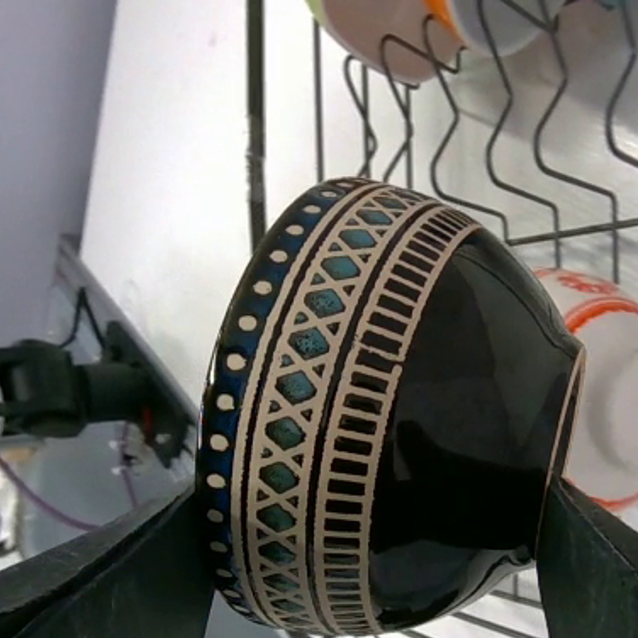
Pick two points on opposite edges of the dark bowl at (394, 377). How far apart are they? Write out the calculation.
Real size: about 7.0 cm
Edge pixels: (210, 377), (563, 459)
Size in pixels = sqrt((563 - 210)^2 + (459 - 377)^2) = 362 px
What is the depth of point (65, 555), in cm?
9.6
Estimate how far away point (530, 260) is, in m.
0.362
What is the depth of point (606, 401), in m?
0.229
